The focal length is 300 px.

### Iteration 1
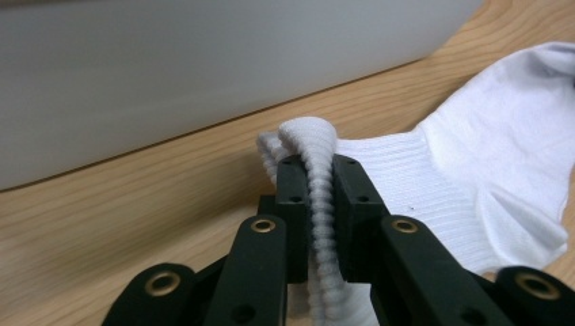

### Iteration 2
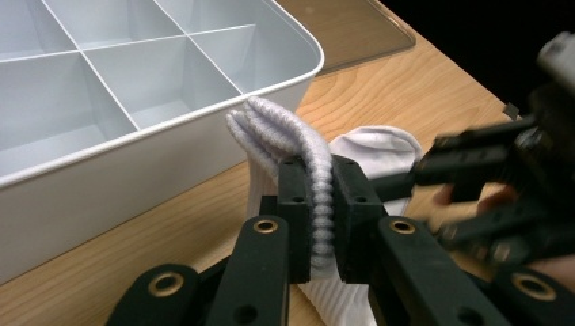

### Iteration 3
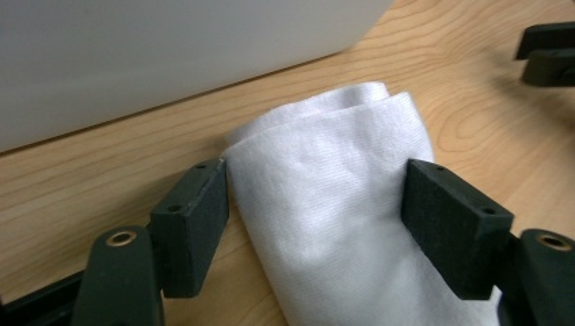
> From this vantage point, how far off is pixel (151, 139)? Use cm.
13.8
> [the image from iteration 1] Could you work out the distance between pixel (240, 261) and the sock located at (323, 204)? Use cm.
4.2
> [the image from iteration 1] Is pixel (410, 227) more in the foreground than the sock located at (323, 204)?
yes
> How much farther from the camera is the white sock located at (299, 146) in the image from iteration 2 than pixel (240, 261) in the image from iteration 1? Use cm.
7.8
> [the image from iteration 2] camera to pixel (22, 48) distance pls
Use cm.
28.2
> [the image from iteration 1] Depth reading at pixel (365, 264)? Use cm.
8.0
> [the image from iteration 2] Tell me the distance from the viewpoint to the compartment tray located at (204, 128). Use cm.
20.3
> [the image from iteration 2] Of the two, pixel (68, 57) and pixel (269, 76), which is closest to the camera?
pixel (68, 57)
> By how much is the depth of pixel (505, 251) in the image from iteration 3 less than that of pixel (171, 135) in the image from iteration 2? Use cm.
11.1
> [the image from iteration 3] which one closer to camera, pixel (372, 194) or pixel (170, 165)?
pixel (372, 194)
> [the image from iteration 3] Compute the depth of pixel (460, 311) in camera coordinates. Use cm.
11.5
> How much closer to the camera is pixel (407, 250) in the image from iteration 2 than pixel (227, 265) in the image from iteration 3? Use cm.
6.7
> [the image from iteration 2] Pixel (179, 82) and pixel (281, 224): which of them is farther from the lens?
pixel (179, 82)
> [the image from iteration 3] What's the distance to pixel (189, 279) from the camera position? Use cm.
7.5
